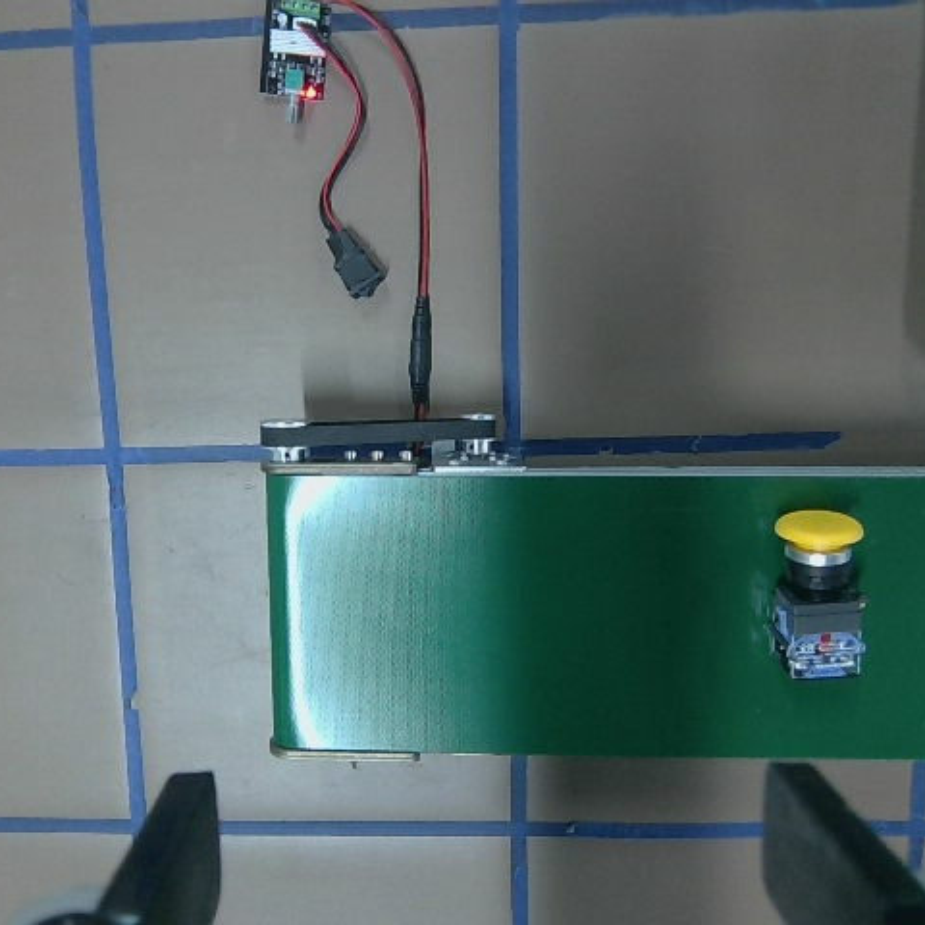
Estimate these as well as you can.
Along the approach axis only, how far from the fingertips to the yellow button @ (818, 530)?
10.8 in.
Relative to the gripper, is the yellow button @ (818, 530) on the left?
No.
